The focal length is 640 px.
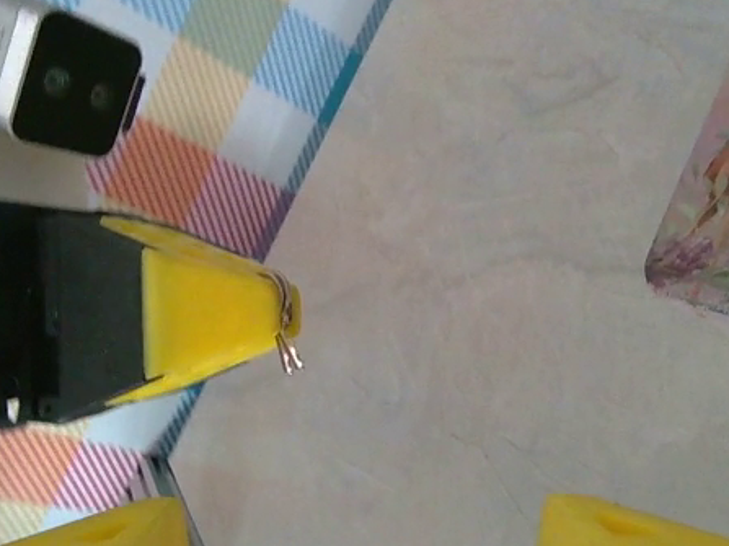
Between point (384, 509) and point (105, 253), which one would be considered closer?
point (105, 253)

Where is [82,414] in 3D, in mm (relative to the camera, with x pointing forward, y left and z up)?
(182, 82, -41)

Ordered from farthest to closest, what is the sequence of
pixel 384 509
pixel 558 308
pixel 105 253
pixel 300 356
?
pixel 300 356 → pixel 384 509 → pixel 558 308 → pixel 105 253

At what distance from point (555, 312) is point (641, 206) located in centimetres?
7.3

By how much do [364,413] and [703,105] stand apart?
0.287 metres

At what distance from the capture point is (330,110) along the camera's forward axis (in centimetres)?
73.1

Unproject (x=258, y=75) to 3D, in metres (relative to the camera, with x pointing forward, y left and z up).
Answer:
(0.680, 0.112, 0.209)

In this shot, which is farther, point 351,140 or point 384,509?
point 351,140

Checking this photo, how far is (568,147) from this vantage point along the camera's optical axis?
39.9 cm

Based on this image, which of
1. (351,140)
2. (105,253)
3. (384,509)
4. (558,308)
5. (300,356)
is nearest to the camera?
(105,253)

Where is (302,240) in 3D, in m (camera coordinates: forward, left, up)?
(0.622, 0.060, 0.031)

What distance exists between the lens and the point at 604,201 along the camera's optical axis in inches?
14.38

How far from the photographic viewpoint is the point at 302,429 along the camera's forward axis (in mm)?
512

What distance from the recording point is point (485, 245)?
42.6cm

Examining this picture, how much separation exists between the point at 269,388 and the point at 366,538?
193 millimetres

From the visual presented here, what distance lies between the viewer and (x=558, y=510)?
0.083m

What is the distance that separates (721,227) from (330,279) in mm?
376

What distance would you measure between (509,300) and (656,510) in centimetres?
14.8

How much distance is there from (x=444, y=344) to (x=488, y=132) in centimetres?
15.8

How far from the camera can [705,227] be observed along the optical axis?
0.723 feet

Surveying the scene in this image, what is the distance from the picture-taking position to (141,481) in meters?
0.714

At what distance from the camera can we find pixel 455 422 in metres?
0.391

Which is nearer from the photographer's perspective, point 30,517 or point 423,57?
point 423,57
